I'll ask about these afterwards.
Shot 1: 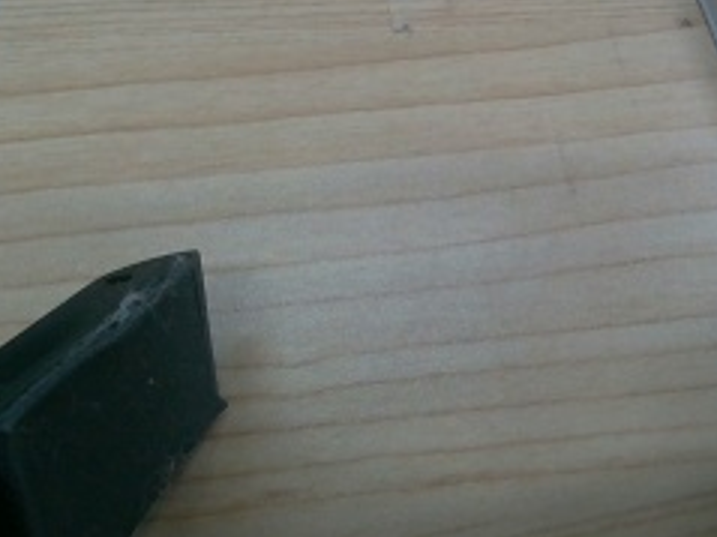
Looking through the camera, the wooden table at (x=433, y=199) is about 4.4in away.
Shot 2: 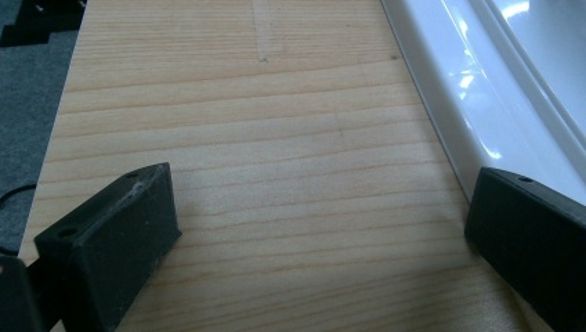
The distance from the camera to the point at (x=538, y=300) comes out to 2.7in.
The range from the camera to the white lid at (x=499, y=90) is 4.8in.
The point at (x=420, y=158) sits 4.4in from the camera.
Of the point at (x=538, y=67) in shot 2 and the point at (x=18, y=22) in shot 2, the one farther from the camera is the point at (x=18, y=22) in shot 2.
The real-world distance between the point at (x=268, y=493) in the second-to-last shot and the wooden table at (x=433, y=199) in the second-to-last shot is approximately 2.1in.
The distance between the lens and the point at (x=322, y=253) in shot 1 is 4.4in.
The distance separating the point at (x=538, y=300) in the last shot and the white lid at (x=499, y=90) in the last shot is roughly 3.4in.
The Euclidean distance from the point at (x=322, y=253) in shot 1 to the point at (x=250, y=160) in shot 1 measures 0.9in.
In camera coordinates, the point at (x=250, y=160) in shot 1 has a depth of 4.8in.
